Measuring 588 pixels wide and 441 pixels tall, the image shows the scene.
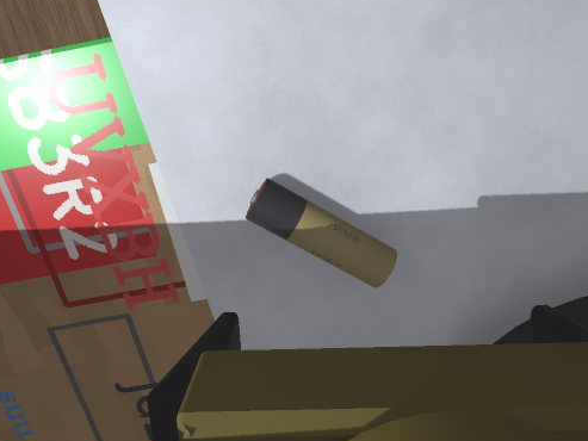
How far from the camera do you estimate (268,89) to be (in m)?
0.22

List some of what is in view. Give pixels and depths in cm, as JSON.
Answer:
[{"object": "battery", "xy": [321, 234], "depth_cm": 21.6}]

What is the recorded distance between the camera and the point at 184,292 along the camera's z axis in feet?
0.82

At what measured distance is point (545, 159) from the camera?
0.23 metres

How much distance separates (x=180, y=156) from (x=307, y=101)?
0.06 meters

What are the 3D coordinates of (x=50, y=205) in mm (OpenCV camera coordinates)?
(-114, -7, 235)

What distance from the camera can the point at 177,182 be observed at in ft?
0.76

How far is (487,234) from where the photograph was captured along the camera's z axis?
0.24m

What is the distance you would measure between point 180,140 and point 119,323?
0.338 feet

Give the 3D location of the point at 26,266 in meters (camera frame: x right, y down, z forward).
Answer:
(-0.131, 0.023, 0.245)

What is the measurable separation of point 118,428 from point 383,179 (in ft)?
0.67

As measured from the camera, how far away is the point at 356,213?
0.23m

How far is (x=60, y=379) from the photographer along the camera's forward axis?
267 millimetres

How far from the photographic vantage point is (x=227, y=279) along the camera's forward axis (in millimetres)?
246

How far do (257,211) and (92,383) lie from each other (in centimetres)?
14.3
